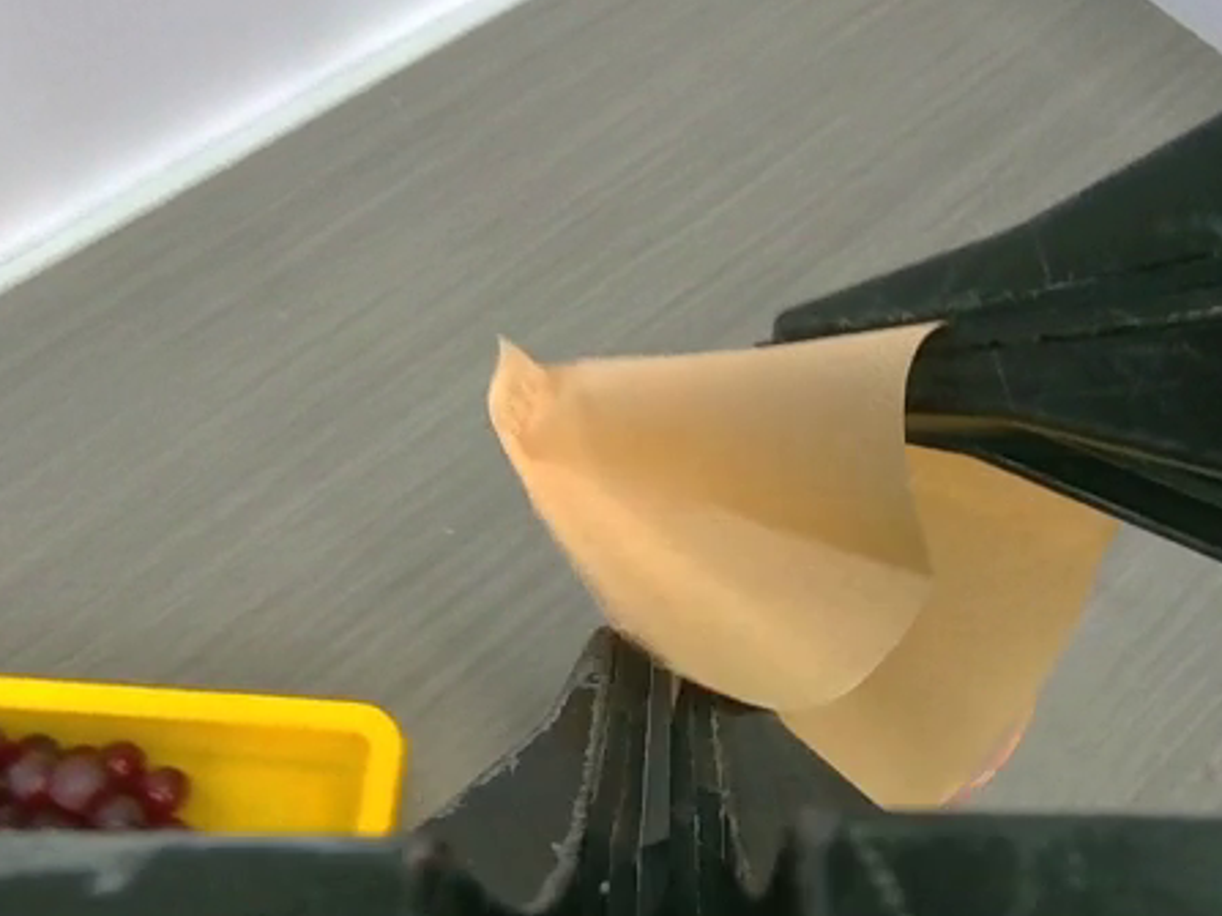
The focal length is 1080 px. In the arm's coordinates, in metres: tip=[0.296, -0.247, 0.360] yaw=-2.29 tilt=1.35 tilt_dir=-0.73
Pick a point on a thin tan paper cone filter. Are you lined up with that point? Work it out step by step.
Thin tan paper cone filter: pixel (865, 586)
Going straight down, the gripper lands at: (664, 656)
Gap right in the picture ~ 0.021 m
Gap up in the picture ~ -0.003 m
Picture right, in the arm's axes = (cos(yaw), sin(yaw)) = (cos(-2.29), sin(-2.29)) = (-0.659, -0.752)
Picture up, in the arm's axes = (-sin(yaw), cos(yaw)) = (0.752, -0.659)
Move = gap right * picture right + gap up * picture up = 0.021 * (-0.659, -0.752) + (-0.003) * (0.752, -0.659) = (-0.016, -0.014) m
Goal = tip + move = (0.296, -0.247) + (-0.016, -0.014) = (0.280, -0.261) m
Distance to move = sqrt((-0.016)**2 + (-0.014)**2) = 0.021 m
Lined up (within 0.02 m)? 0.021 >= 0.02, so no
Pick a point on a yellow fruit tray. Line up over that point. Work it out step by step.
Yellow fruit tray: pixel (277, 764)
Going straight down, the gripper lands at: (664, 656)
Gap right in the picture ~ -0.156 m
Gap up in the picture ~ 0.066 m, ignoring height (the point only appears below the landing spot because of the viewpoint)
Picture right, in the arm's axes = (cos(yaw), sin(yaw)) = (cos(-2.29), sin(-2.29)) = (-0.659, -0.752)
Picture up, in the arm's axes = (-sin(yaw), cos(yaw)) = (0.752, -0.659)
Move = gap right * picture right + gap up * picture up = -0.156 * (-0.659, -0.752) + 0.066 * (0.752, -0.659) = (0.152, 0.074) m
Goal = tip + move = (0.296, -0.247) + (0.152, 0.074) = (0.448, -0.173) m
Distance to move = sqrt(0.152**2 + 0.074**2) = 0.169 m
Lined up before the move (within 0.02 m)? 0.169 >= 0.02, so no
